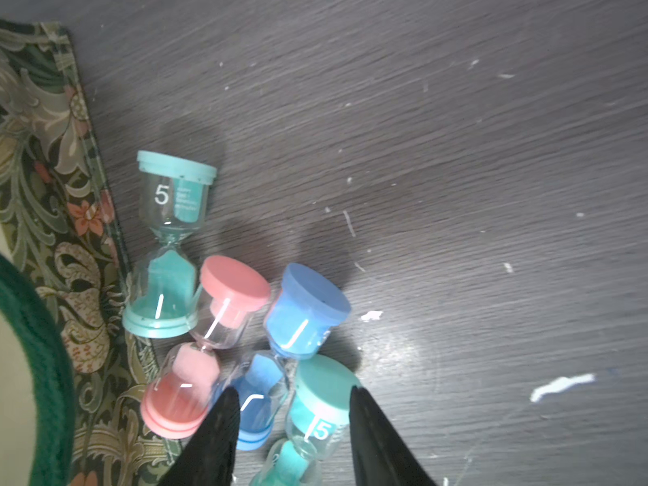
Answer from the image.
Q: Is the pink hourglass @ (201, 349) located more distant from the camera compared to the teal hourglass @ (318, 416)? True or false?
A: True.
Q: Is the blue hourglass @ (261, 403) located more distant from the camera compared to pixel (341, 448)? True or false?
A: False.
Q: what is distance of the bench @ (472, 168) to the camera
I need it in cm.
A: I'd estimate 16.0 centimetres.
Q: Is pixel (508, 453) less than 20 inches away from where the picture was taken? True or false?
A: True.
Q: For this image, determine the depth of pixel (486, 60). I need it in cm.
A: The camera is 15.3 centimetres from pixel (486, 60).
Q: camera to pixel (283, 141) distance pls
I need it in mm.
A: 171 millimetres or so.
